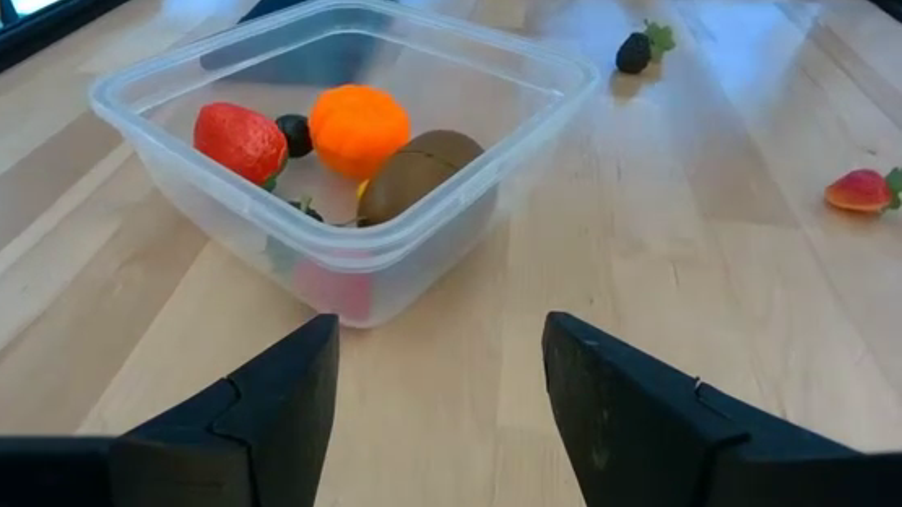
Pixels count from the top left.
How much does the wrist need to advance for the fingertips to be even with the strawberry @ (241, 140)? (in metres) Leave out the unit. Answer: 0.142
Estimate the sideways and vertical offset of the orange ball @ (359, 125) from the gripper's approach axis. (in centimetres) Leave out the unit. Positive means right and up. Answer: (-2.4, 2.4)
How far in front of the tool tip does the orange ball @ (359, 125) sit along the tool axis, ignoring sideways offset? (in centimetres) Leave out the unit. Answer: 16.3
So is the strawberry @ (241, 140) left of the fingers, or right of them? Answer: left
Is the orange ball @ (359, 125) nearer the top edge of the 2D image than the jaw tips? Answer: yes
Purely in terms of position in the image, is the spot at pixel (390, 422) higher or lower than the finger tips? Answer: lower
